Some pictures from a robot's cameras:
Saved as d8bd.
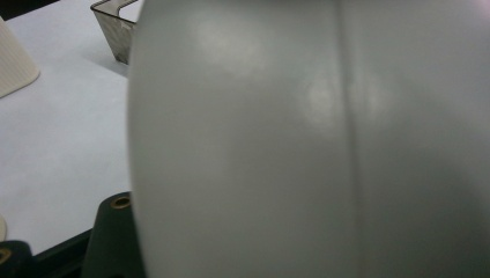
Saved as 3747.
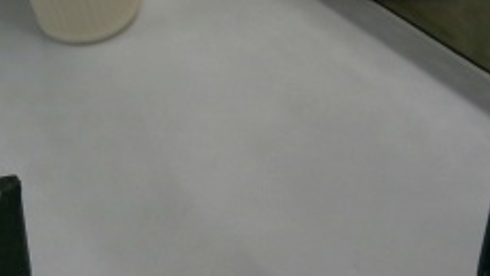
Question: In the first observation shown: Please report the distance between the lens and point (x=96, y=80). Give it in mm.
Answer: 342

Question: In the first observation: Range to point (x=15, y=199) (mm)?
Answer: 230

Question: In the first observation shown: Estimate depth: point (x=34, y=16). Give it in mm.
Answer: 462

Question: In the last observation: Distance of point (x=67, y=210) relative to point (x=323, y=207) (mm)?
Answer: 102

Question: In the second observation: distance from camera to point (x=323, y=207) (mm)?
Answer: 182

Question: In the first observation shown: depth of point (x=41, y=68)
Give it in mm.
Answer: 362

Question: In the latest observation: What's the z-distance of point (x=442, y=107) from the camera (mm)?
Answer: 214

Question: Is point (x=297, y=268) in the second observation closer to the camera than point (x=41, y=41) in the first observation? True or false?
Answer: true

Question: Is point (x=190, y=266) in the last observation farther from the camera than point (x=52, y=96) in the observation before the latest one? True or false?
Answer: false

